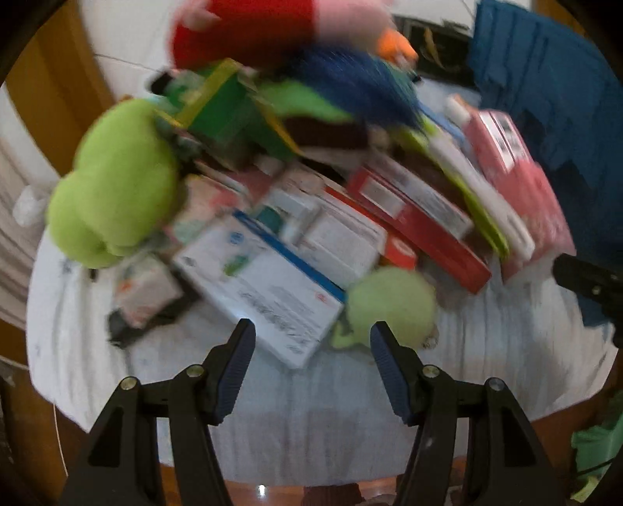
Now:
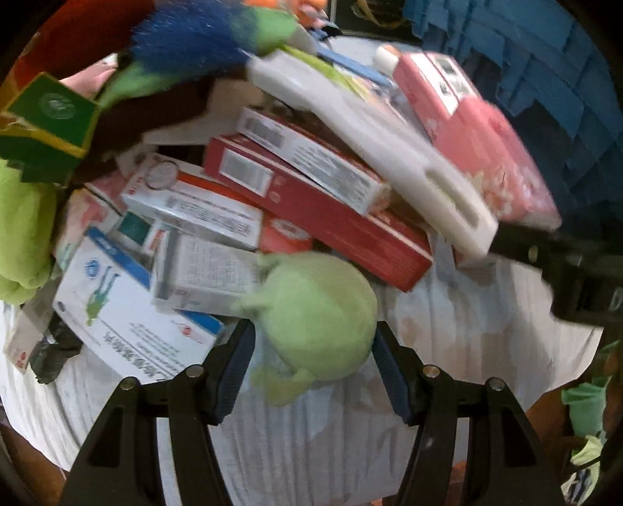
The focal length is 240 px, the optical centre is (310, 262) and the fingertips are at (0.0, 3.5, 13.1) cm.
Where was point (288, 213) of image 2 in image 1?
[411, 233]
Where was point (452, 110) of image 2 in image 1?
[509, 166]
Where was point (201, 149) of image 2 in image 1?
[338, 170]
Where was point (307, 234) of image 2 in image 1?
[414, 254]
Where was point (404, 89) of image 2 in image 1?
[471, 140]
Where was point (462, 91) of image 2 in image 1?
[516, 148]
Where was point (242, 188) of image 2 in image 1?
[377, 210]
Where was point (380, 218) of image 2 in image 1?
[466, 243]
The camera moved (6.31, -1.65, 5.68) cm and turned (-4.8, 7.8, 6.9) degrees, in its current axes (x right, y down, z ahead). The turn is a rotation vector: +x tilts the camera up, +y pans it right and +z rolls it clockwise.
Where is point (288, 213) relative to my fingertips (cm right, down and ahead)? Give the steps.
Same point in image 1: (411, 233)
Lens distortion: too large to triangulate
Depth by eye ≈ 12.9 cm
Right of the camera = (x - centre x) * depth / focal length = (288 - 310) * 12.9 / 240 = -1.2 cm
Down from the camera = (y - centre y) * depth / focal length = (213 - 262) * 12.9 / 240 = -2.6 cm
From the fingertips = (right, down, depth) - fingertips = (-1.2, -2.6, 12.9) - (0.0, 3.5, 13.1) = (-1.2, -6.1, -0.2) cm
Between the fingers? no
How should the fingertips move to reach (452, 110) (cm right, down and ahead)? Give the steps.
Same point in image 1: (509, 166)
Lens distortion: too large to triangulate
Depth by eye ≈ 15.9 cm
Right of the camera ≈ 13.2 cm
Down from the camera ≈ -14.0 cm
From the fingertips = (right, down, depth) - fingertips = (13.2, -14.0, 15.9) - (0.0, 3.5, 13.1) = (13.2, -17.5, 2.8) cm
Between the fingers? no
